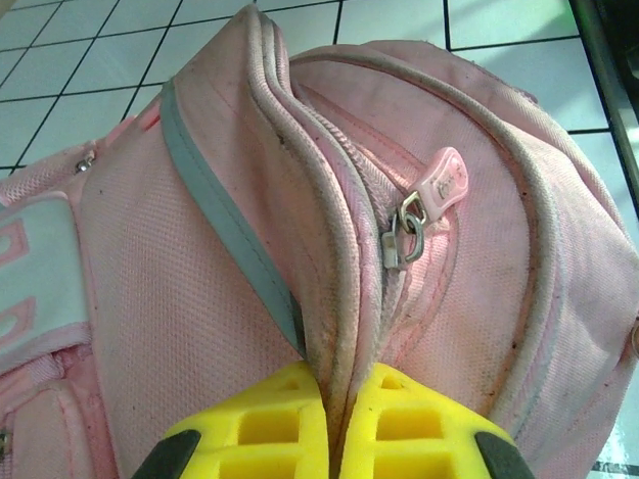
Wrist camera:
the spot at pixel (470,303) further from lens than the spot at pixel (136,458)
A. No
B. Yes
A.
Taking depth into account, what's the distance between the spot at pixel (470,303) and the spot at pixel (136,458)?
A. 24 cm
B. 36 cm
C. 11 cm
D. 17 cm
C.
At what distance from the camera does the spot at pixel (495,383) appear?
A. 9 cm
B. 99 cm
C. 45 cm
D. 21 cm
A.
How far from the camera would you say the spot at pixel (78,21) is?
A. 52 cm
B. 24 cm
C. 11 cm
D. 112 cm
A.
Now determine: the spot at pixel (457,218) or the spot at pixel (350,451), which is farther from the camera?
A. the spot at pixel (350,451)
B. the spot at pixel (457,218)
B.
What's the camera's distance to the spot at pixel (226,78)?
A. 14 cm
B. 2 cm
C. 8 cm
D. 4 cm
A.
